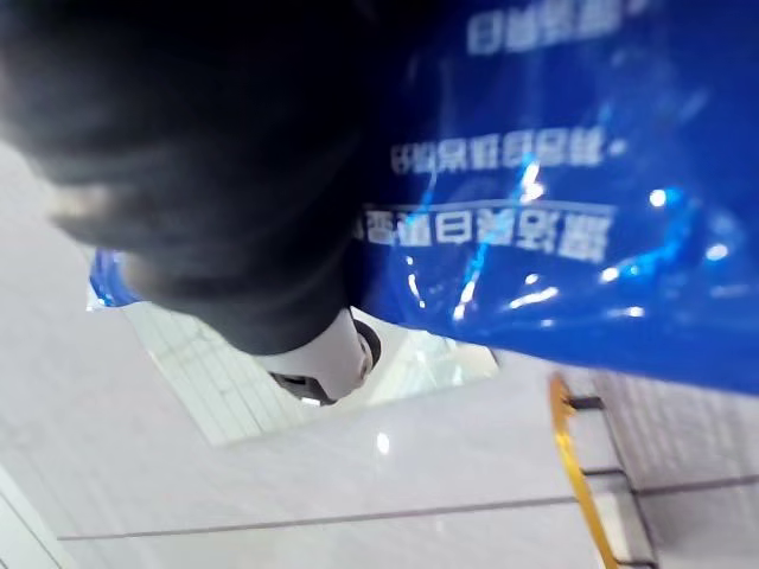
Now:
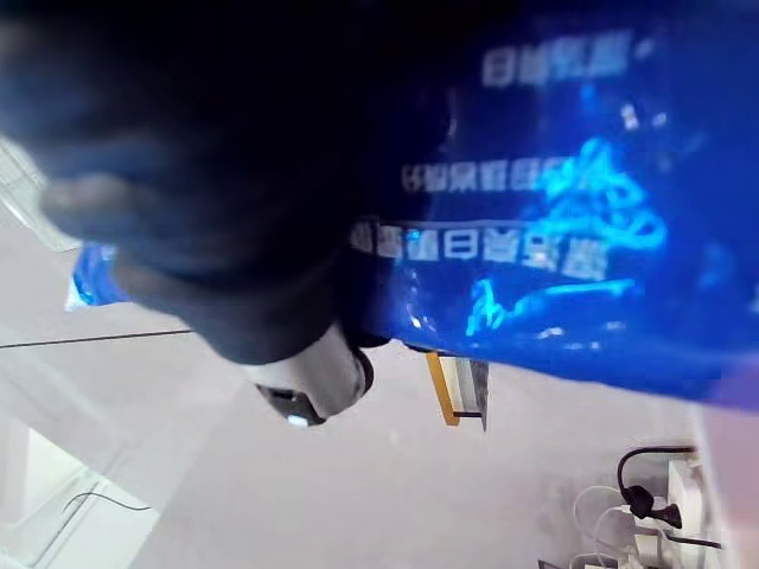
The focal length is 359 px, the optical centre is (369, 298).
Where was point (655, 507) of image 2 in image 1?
out of view
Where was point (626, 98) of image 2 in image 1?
on the gripper
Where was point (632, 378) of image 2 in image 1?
on the gripper
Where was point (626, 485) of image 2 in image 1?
out of view
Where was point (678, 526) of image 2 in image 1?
out of view
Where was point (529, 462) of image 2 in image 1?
out of view
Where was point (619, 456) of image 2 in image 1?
out of view
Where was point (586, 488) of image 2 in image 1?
out of view
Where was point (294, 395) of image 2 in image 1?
on the gripper
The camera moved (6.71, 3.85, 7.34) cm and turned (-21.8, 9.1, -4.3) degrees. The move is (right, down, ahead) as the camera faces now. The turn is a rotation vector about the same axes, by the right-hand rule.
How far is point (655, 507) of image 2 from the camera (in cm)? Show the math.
Match in image 1: out of view, so can't triangulate
Depth ~ 59.4 cm
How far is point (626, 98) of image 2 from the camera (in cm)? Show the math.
Match in image 1: it moves with the camera, so can't triangulate
Depth ~ 6.8 cm
